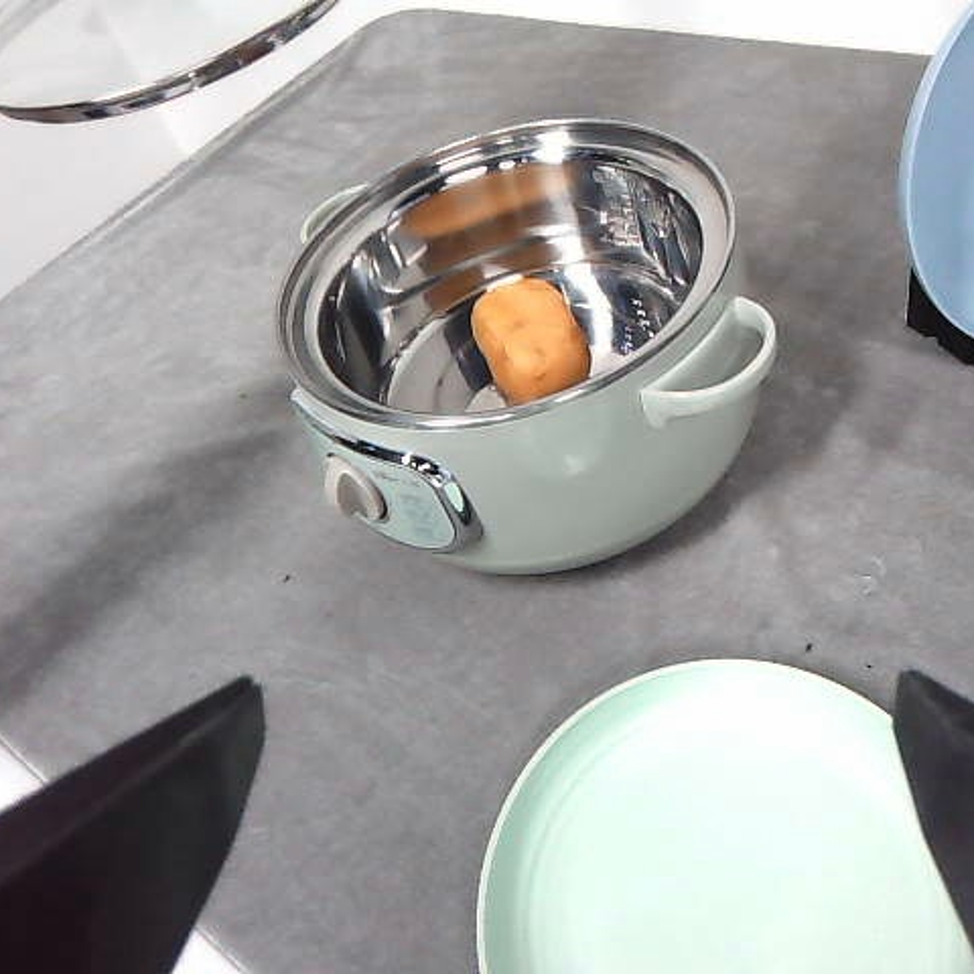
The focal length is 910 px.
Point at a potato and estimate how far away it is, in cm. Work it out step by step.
Pixel: (532, 337)
Endpoints: (485, 358), (574, 319)
Size in the image = √((574 − 485)² + (358 − 319)²) = 97 px
True size ≈ 5.3 cm
Depth = focal length × true size / size in the image = 910 × 5.3 / 97 = 49.7 cm
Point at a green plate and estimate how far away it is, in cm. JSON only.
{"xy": [725, 832], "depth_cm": 38.6}
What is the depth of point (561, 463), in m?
0.412
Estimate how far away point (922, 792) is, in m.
0.115
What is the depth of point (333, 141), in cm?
87.1
